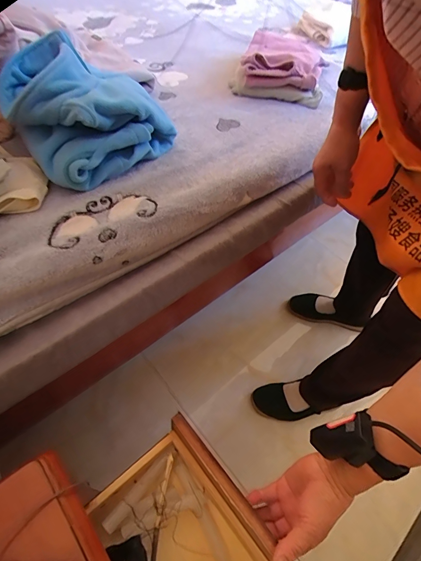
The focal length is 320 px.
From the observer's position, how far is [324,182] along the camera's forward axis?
1.889 ft

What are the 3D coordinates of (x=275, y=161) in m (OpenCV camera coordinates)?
(0.123, -0.229, 0.609)

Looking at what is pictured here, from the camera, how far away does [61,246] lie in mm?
416

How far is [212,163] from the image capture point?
1.946ft

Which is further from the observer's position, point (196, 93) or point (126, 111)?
point (196, 93)

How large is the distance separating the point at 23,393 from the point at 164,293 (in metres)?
0.240

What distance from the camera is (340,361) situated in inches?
29.05

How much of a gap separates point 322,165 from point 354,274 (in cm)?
40.7

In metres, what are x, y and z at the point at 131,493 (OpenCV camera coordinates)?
(-0.111, 0.297, 0.446)

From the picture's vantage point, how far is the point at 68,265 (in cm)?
41.2

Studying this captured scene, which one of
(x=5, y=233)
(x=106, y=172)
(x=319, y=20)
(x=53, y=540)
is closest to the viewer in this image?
(x=53, y=540)

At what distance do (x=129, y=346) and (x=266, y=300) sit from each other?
589mm

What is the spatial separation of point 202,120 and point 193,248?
13.23 inches

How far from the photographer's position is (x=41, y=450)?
2.420 ft

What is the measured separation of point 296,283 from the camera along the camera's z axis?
1.139 metres

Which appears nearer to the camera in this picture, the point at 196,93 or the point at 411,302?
the point at 411,302

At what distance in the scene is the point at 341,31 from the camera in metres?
0.980

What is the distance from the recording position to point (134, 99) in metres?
0.494

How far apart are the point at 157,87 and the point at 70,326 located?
0.656 metres

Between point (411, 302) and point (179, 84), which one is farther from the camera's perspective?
point (179, 84)

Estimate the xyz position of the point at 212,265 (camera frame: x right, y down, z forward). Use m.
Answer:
(0.004, -0.027, 0.558)

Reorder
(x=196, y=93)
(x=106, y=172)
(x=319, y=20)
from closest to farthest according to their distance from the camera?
1. (x=106, y=172)
2. (x=196, y=93)
3. (x=319, y=20)

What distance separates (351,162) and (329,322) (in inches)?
23.17
